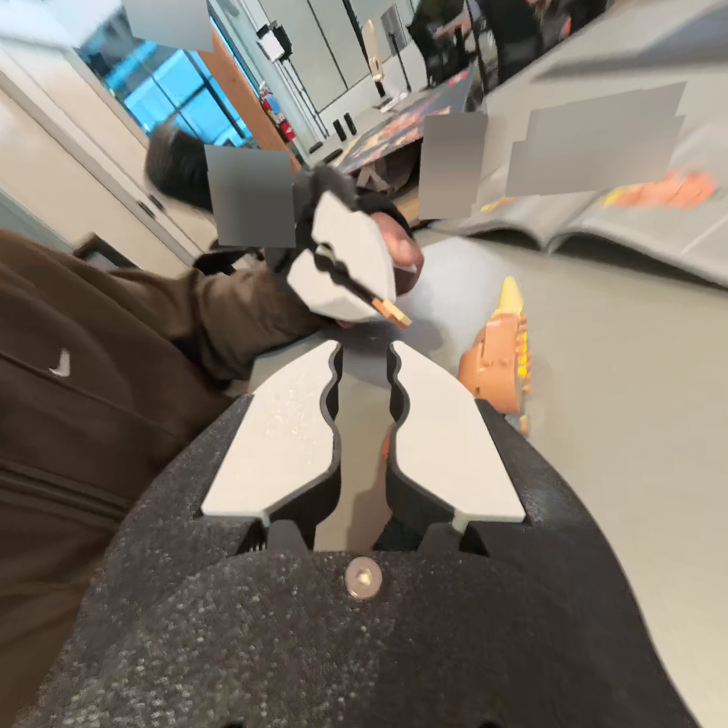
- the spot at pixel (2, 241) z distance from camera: 26.4 cm
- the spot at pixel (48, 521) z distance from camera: 19.0 cm
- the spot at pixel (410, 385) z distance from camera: 10.1 cm
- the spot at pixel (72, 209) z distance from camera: 214.8 cm
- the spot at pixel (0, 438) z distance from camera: 19.1 cm
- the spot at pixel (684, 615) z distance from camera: 10.6 cm
